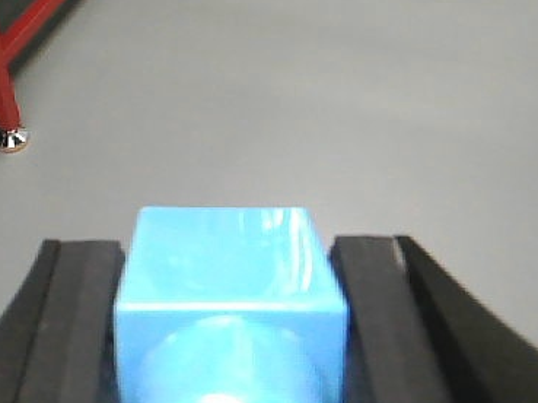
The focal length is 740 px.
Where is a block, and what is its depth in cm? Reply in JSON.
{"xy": [228, 324], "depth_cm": 9.4}
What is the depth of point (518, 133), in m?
1.752
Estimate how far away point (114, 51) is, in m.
1.933
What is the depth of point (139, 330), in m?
0.095
